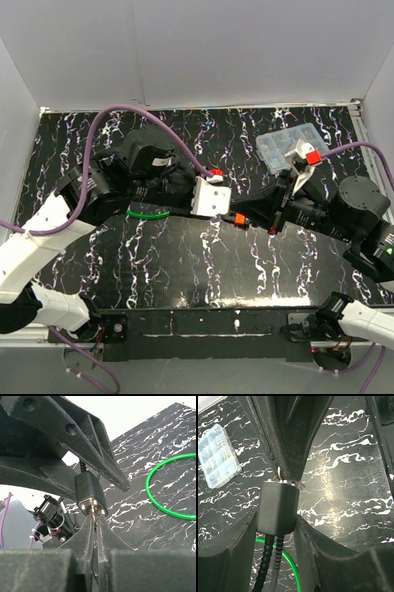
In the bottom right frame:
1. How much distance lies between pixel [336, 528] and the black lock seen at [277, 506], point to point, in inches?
15.5 inches.
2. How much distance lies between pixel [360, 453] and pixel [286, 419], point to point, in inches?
15.9 inches.
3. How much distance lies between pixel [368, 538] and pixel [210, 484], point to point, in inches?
20.3 inches.
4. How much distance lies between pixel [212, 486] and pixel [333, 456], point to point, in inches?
16.1 inches.
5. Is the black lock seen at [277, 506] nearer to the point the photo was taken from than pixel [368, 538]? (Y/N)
Y.
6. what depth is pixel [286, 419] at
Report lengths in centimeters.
10.0 centimeters.
